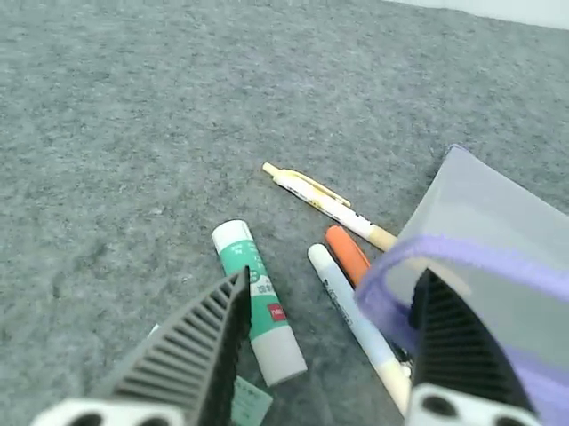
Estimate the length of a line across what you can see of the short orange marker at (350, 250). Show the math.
Physical size ≈ 1.4 cm
Edge pixels: (337, 259), (358, 246)
Size in the image = √((358 − 337)² + (259 − 246)²) = 25 px
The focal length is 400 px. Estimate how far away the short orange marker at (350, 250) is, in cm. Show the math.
Depth = focal length × physical size / size in the image = 400 × 1.4 / 25 = 22.4 cm
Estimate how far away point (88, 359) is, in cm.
17.3
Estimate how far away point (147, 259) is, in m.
0.20
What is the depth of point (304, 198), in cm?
25.0
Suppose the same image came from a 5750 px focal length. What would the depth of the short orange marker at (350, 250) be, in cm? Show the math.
Depth = focal length × physical size / size in the image = 5750 × 1.4 / 25 = 322.0 cm
